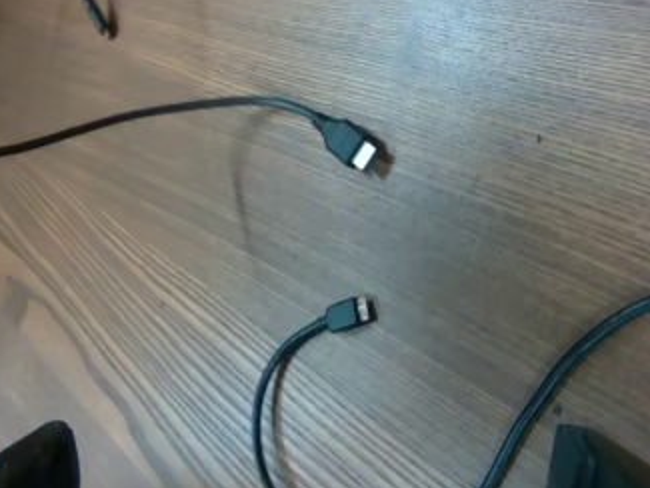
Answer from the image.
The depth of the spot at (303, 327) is 374 mm.
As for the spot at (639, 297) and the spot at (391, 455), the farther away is the spot at (391, 455).
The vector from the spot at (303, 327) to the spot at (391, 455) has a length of 86 mm.
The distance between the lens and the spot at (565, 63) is 281 mm.
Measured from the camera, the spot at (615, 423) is 261 mm away.
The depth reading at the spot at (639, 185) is 259 mm.
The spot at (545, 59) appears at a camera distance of 288 mm.
